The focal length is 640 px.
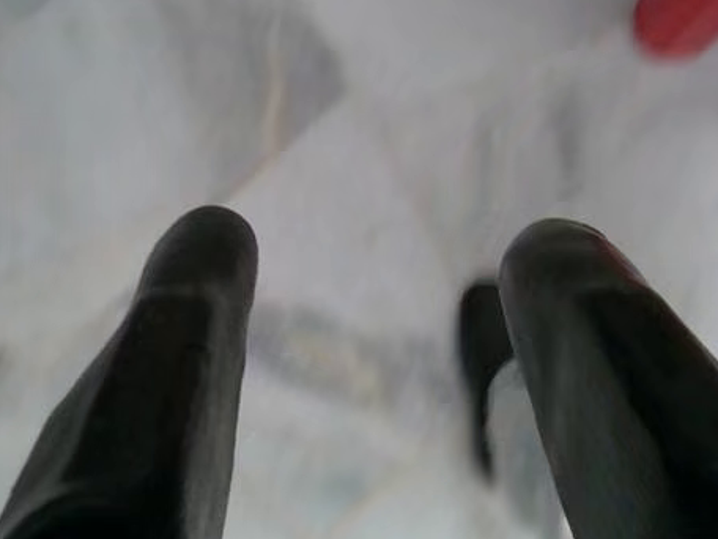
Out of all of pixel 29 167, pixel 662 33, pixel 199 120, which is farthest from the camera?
pixel 29 167

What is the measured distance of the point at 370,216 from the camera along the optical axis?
66.1cm

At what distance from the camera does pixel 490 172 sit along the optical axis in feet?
2.152

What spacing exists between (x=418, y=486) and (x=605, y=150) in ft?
1.254

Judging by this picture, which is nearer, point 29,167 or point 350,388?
point 350,388

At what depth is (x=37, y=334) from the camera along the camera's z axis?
708mm

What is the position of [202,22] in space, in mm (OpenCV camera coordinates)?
(-178, -282, 709)

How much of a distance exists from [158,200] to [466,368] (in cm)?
37.1

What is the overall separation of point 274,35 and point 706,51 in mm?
450

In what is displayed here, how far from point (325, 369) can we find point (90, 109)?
16.53 inches

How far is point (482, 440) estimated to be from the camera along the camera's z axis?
2.091ft

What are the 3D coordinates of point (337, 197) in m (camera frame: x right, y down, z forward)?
(-0.022, -0.075, 0.665)

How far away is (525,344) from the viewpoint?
0.320 ft

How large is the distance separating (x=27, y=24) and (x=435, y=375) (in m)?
0.669

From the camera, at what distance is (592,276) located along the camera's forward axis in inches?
3.24

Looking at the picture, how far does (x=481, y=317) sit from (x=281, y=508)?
27.4 centimetres

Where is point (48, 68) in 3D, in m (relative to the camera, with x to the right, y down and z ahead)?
(-0.392, -0.253, 0.778)

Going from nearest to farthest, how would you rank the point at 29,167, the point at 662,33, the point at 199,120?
1. the point at 662,33
2. the point at 199,120
3. the point at 29,167

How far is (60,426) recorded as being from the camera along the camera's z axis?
2.69 inches

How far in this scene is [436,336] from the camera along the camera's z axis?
65.0 centimetres

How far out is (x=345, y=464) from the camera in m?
0.650

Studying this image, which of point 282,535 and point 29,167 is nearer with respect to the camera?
point 282,535
